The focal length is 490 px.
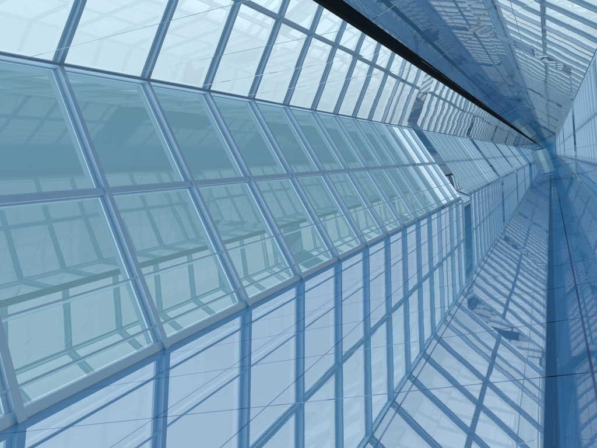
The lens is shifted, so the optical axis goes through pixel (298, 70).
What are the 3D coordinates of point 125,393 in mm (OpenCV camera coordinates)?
(-1636, 3049, 4656)

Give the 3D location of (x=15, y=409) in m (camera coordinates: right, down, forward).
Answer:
(-2.66, 3.19, 4.64)

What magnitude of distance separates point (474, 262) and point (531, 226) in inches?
102

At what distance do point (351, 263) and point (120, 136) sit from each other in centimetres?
4507

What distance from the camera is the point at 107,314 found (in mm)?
47388

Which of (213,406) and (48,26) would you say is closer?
(213,406)

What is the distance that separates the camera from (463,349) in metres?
3.41

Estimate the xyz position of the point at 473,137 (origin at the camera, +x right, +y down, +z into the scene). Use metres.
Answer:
(16.87, 6.47, 47.53)

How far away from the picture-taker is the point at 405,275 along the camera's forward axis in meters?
7.08

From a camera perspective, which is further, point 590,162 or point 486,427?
point 590,162

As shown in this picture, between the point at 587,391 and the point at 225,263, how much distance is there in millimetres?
6889

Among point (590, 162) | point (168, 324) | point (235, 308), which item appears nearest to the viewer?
point (235, 308)

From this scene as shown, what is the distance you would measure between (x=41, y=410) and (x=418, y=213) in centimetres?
3188

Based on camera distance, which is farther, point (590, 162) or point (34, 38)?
point (590, 162)

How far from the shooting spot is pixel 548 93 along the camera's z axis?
86.9 feet

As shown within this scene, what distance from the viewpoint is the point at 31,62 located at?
773cm

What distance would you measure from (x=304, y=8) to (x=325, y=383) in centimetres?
412

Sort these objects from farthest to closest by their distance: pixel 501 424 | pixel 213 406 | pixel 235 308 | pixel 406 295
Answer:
pixel 235 308, pixel 406 295, pixel 213 406, pixel 501 424

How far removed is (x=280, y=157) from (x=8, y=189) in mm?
51922

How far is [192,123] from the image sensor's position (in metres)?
46.4

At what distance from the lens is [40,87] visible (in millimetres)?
55088

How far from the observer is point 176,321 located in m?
43.8

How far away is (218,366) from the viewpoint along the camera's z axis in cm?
475
